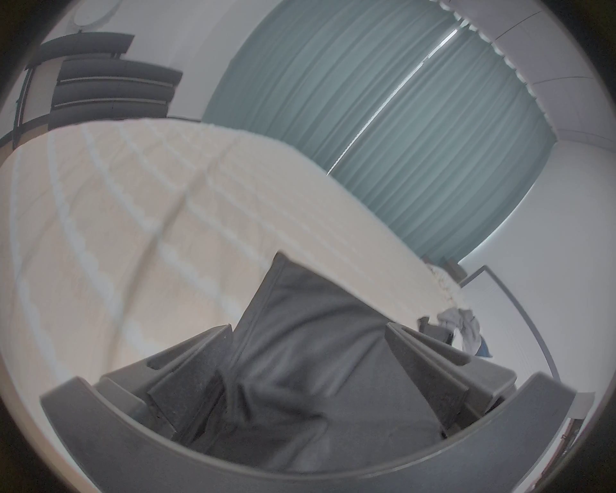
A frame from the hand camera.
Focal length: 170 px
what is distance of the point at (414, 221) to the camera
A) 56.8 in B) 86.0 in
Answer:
A) 56.8 in
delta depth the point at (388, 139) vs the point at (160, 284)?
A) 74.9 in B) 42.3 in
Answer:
B) 42.3 in
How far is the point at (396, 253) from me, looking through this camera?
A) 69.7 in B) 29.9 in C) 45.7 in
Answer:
B) 29.9 in
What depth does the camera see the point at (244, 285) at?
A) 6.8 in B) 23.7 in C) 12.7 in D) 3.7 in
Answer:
A) 6.8 in
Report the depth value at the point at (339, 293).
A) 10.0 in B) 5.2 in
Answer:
A) 10.0 in
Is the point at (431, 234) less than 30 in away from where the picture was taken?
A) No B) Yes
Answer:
A) No
